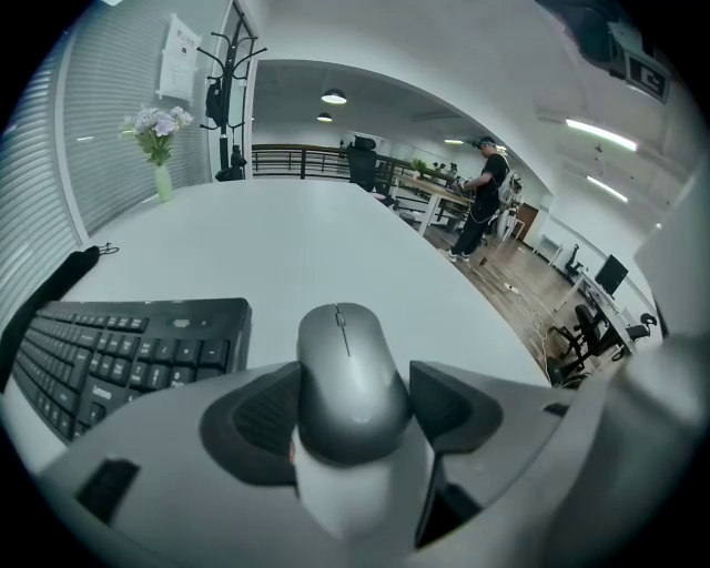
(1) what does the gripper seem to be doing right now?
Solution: gripping a computer mouse
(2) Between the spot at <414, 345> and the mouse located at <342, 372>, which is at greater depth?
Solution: spot at <414, 345>
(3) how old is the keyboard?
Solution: Can't tell the keyboard's age from a photo.
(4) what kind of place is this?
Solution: an open office or workspace
